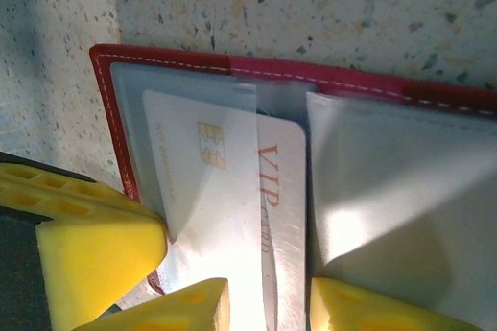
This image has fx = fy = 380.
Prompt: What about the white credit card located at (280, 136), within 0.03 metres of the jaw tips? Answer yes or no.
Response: No

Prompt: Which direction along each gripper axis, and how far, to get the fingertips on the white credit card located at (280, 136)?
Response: Right: 0.002 metres, up: 0.040 metres and forward: 0.008 metres

